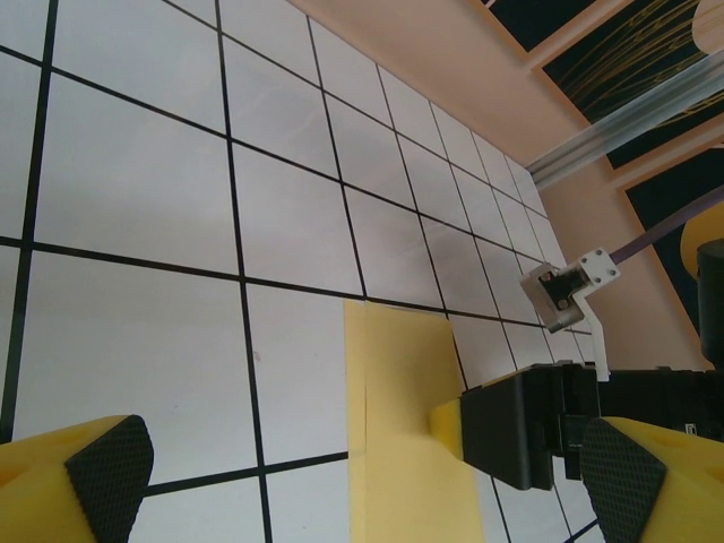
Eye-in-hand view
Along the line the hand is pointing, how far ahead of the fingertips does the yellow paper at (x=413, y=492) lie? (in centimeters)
Roughly 11.7 centimeters ahead of the tips.

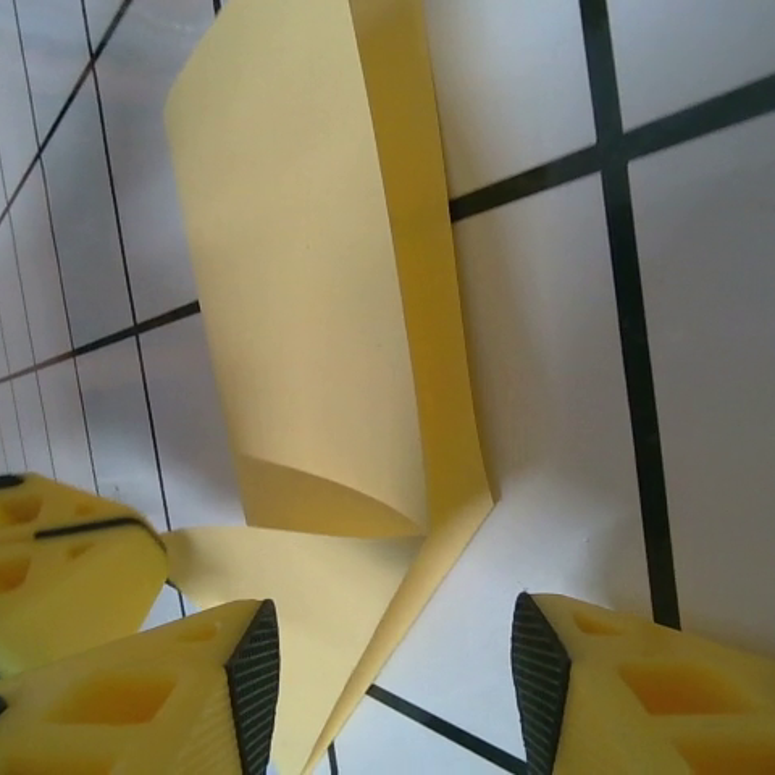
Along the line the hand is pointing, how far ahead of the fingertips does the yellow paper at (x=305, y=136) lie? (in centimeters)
Roughly 5.6 centimeters ahead of the tips.

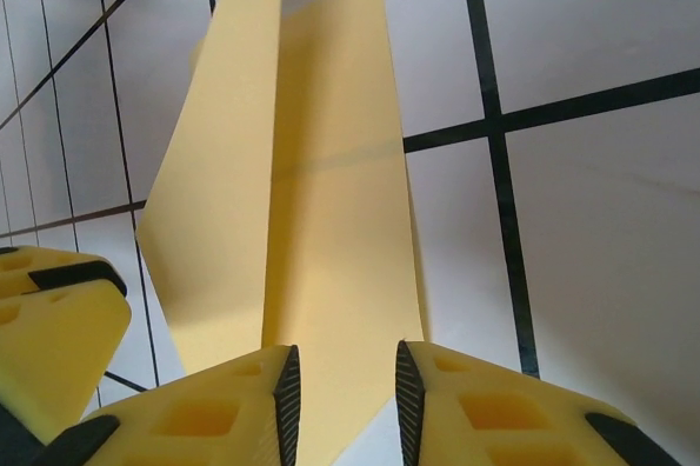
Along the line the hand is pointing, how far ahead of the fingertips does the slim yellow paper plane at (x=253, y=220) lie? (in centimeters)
Roughly 5.4 centimeters ahead of the tips.

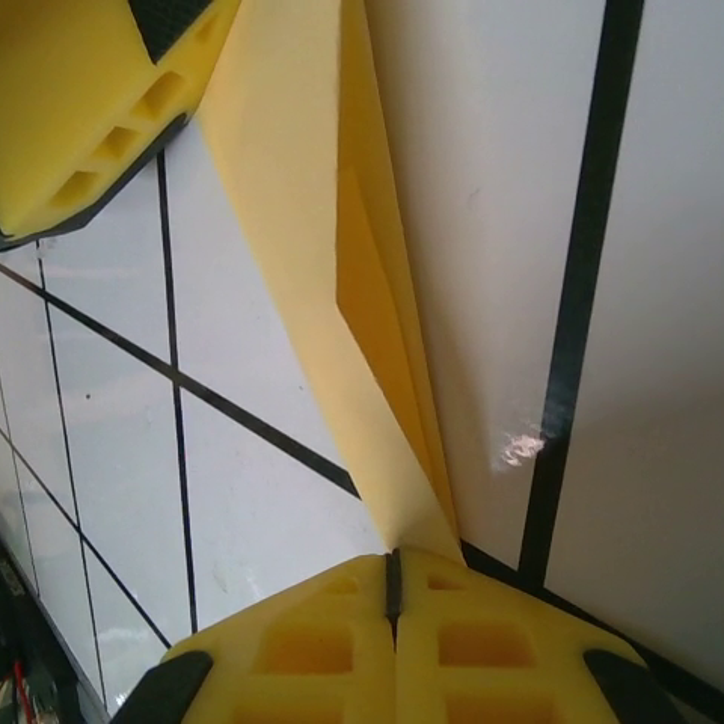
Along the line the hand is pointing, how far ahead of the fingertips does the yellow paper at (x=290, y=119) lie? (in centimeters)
Roughly 3.0 centimeters ahead of the tips.

